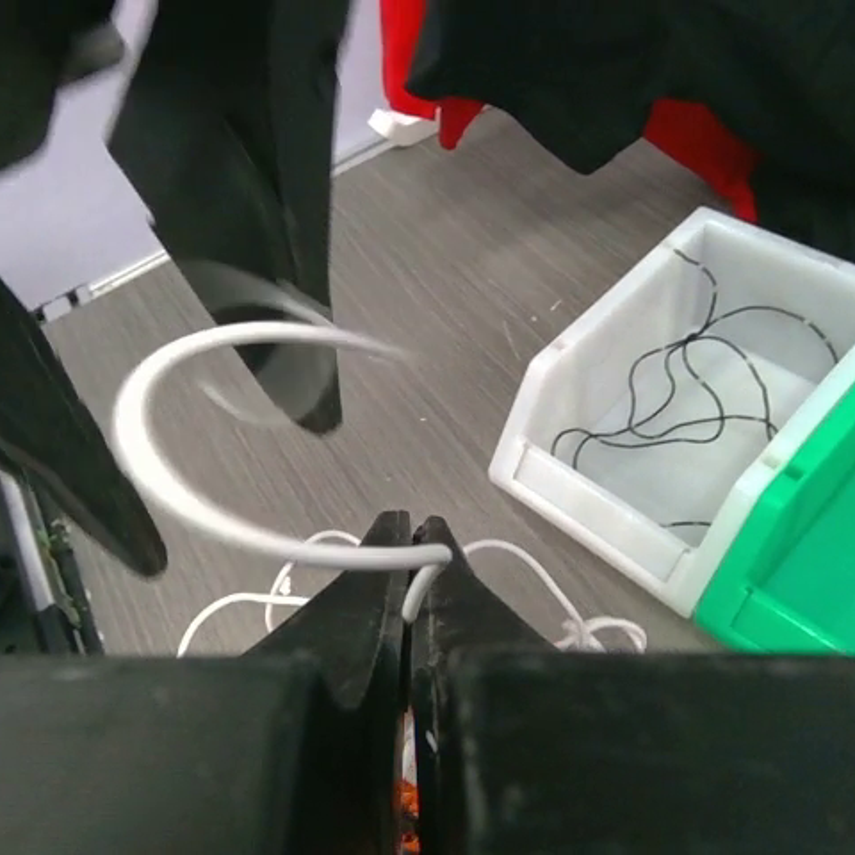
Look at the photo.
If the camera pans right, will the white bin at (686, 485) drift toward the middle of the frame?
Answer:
yes
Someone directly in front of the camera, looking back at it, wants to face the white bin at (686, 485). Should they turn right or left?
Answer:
left
